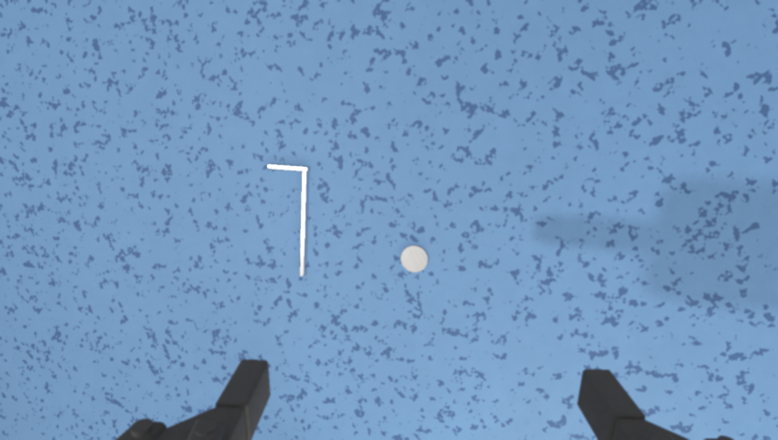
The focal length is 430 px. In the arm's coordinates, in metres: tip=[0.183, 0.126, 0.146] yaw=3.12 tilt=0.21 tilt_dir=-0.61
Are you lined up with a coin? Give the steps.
Coin: pixel (414, 258)
Spot straight below the gripper: (454, 247)
Offset right in the image ~ -0.029 m
Offset up in the image ~ -0.011 m
Image right, in the arm's axes = (cos(yaw), sin(yaw)) = (cos(3.12), sin(3.12)) = (-1.000, 0.022)
Image up, in the arm's axes = (-sin(yaw), cos(yaw)) = (-0.022, -1.000)
Move = offset right * image right + offset up * image up = -0.029 * (-1.000, 0.022) + (-0.011) * (-0.022, -1.000) = (0.029, 0.010) m
Target = tip + move = (0.183, 0.126) + (0.029, 0.010) = (0.212, 0.136) m
Length of the move = sqrt(0.029**2 + 0.010**2) = 0.031 m
Lined up (within 0.02 m)? 0.031 >= 0.02, so no
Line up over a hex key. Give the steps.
Hex key: pixel (304, 207)
Spot straight below the gripper: (454, 247)
Offset right in the image ~ -0.114 m
Offset up in the image ~ 0.025 m
Image right, in the arm's axes = (cos(yaw), sin(yaw)) = (cos(3.12), sin(3.12)) = (-1.000, 0.022)
Image up, in the arm's axes = (-sin(yaw), cos(yaw)) = (-0.022, -1.000)
Move = offset right * image right + offset up * image up = -0.114 * (-1.000, 0.022) + 0.025 * (-0.022, -1.000) = (0.113, -0.028) m
Target = tip + move = (0.183, 0.126) + (0.113, -0.028) = (0.296, 0.098) m
Length of the move = sqrt(0.113**2 + (-0.028)**2) = 0.116 m
Already lined up (within 0.02 m)? 0.116 >= 0.02, so no
